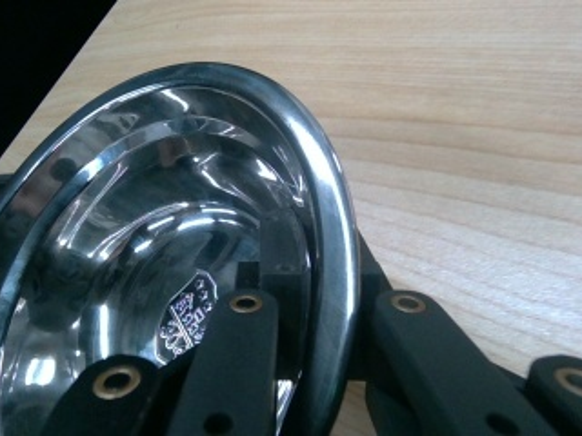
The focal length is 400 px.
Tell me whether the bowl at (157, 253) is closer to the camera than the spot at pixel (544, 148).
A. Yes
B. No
B.
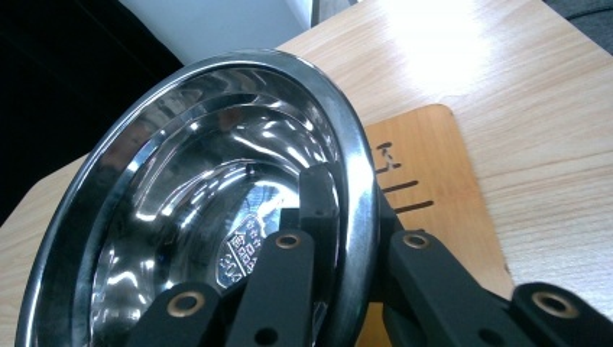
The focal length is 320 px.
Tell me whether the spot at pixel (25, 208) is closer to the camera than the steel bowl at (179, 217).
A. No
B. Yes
A.
